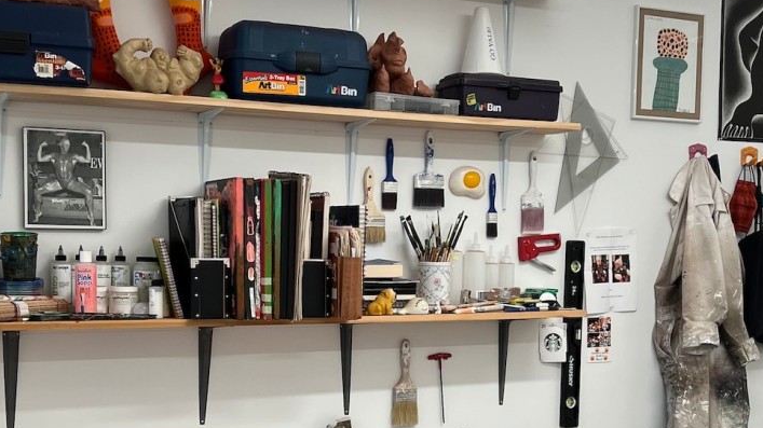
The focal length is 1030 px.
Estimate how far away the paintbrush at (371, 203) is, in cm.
334.0
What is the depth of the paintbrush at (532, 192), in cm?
360.5
